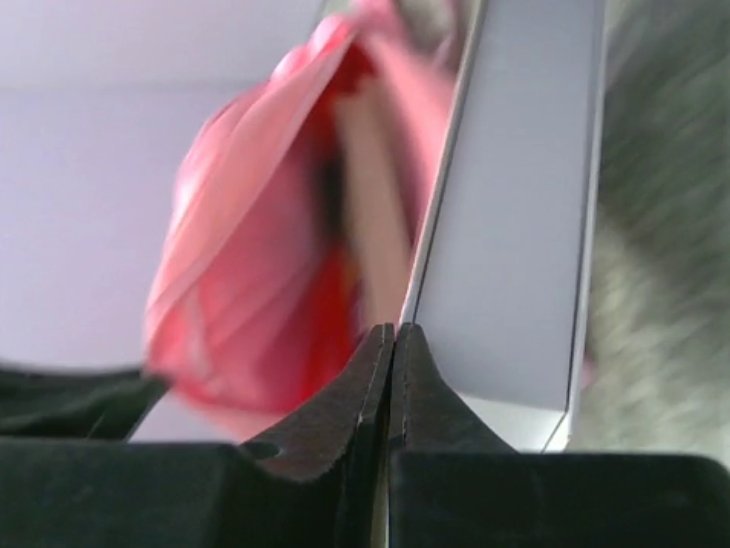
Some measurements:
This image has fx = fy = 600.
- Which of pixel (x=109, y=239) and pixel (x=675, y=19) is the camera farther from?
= pixel (x=109, y=239)
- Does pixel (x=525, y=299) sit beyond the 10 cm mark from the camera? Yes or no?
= Yes.
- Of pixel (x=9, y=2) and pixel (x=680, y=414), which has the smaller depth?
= pixel (x=680, y=414)
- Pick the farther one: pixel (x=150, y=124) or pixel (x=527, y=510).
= pixel (x=150, y=124)
